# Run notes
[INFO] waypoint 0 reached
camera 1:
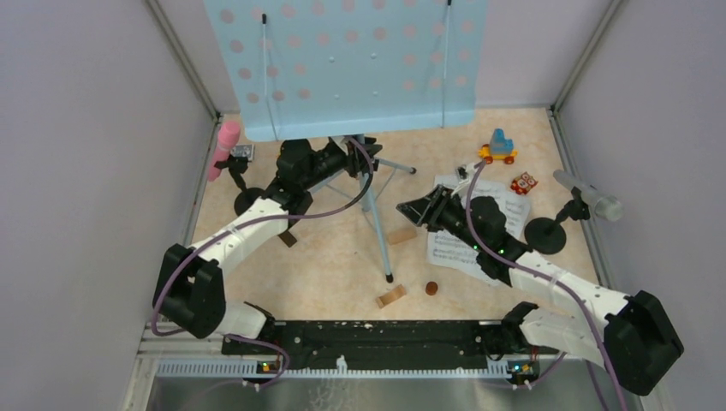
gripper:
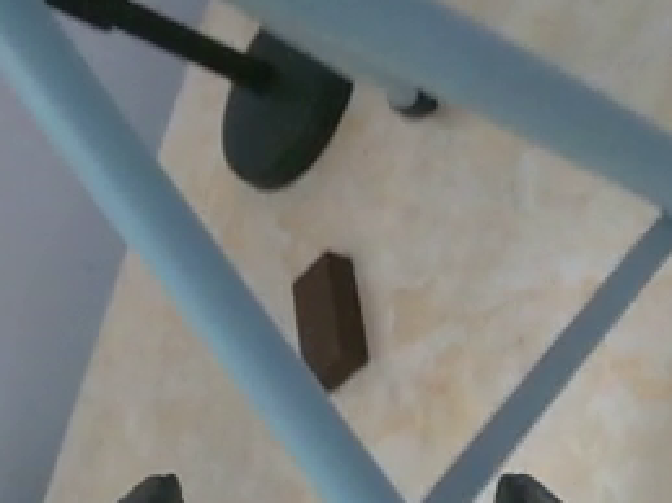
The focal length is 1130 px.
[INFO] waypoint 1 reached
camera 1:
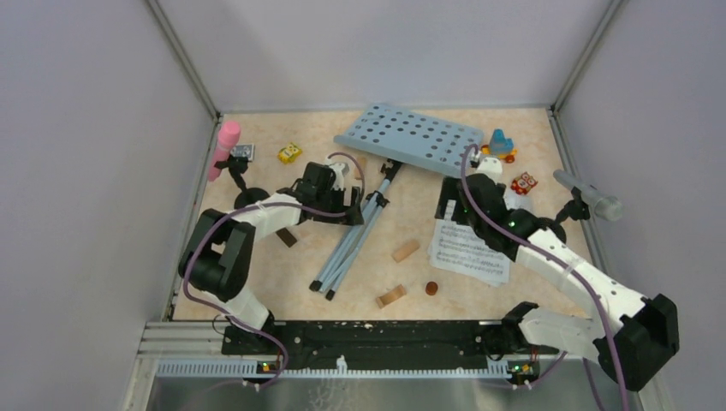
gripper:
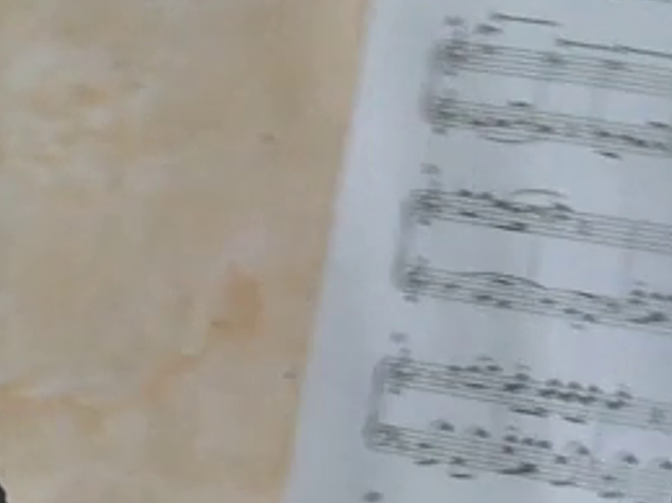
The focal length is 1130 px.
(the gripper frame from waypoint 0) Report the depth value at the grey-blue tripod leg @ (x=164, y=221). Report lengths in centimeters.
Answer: 20.3 cm.
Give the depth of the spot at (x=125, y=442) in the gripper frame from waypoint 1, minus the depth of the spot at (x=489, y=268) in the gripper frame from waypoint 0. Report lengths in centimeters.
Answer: -13.2 cm.
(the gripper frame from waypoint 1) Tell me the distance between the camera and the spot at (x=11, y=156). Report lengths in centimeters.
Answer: 32.5 cm.
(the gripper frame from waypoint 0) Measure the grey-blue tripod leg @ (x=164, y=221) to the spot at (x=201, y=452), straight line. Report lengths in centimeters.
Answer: 40.0 cm.
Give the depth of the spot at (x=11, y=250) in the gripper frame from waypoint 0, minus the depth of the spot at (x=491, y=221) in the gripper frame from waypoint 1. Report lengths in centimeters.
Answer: 46.7 cm.
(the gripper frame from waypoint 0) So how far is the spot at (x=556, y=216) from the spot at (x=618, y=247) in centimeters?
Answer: 3.7 cm.
